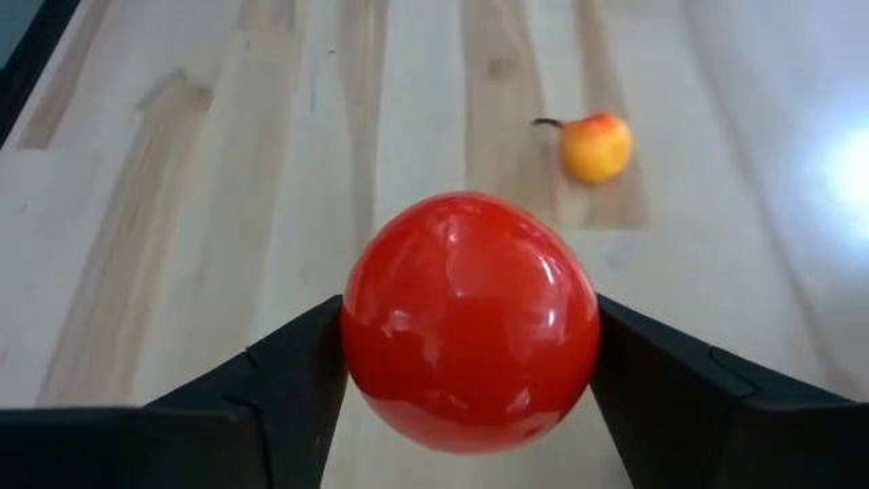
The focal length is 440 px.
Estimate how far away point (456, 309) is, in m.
0.077
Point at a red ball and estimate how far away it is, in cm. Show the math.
Location: (471, 321)
Edge pixels: (377, 234), (561, 419)
Apparent size = √((561 - 377)² + (419 - 234)²) = 261 px
True size ≈ 5.0 cm
Depth = focal length · true size / apparent size = 440 · 5.0 / 261 = 8.4 cm
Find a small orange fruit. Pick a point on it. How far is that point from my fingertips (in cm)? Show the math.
Where the fingertips would meet: at (473, 319), depth ≈ 10.9 cm
Small orange fruit: at (595, 136), depth ≈ 20.1 cm
Ahead = object depth - fingertip depth = 20.1 - 10.9 = 9.2 cm
Right of the fingertips ≈ 6.5 cm
Down from the fingertips ≈ -6.8 cm
Distance = √(ahead² + right² + down²) = √(9.2² + 6.5² + (-6.8)²) = 13.2 cm
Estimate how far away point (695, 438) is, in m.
0.066
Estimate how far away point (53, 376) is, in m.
0.175
